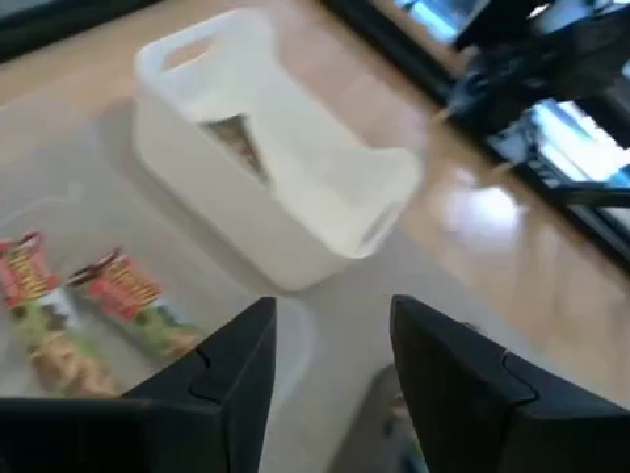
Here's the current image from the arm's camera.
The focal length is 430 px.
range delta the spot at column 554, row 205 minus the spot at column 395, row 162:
25.1 cm
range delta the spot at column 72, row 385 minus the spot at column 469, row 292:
-23.0 cm
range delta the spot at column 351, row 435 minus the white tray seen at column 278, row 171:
-7.9 cm
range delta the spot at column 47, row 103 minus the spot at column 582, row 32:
-18.4 cm
